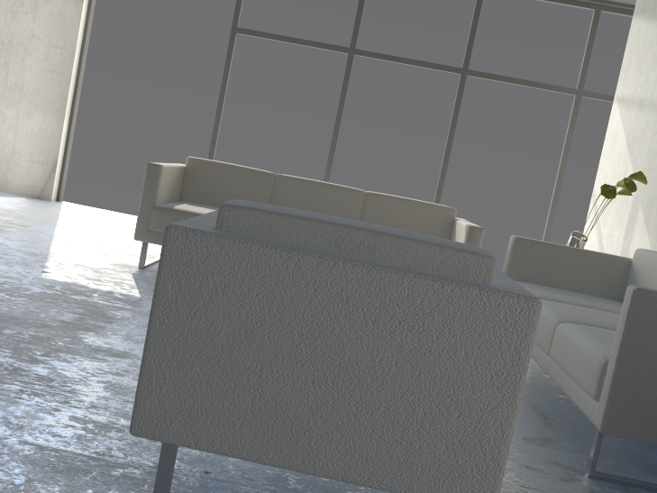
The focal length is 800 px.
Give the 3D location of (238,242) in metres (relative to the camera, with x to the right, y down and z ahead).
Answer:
(-0.18, -0.01, 1.56)

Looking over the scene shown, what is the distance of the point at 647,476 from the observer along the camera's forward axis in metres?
2.57

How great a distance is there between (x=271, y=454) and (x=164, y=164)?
316cm

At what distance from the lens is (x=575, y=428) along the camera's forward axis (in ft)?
9.70

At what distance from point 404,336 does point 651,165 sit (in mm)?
3689

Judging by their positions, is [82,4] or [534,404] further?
[82,4]

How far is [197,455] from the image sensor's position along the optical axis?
1.98 m

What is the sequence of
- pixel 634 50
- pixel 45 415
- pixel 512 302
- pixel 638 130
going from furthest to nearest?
pixel 634 50, pixel 638 130, pixel 45 415, pixel 512 302

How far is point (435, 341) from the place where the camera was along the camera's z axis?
1561 millimetres

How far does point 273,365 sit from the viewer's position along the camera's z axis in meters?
1.58

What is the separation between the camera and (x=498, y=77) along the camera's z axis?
6.74 m

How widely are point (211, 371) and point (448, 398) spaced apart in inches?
18.4

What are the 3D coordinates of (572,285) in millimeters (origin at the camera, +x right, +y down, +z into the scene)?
(1235, 196, 4119)

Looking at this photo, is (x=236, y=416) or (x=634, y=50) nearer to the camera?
(x=236, y=416)

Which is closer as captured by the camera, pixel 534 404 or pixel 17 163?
pixel 534 404

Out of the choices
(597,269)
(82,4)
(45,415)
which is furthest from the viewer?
(82,4)

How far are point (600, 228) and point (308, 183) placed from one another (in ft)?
6.66

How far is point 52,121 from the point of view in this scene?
675 centimetres

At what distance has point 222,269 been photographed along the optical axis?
1562 mm

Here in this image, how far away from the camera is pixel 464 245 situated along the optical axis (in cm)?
167

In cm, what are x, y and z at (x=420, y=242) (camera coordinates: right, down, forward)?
(18, -1, 161)

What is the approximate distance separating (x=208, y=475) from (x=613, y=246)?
3896mm

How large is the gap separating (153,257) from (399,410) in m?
3.57
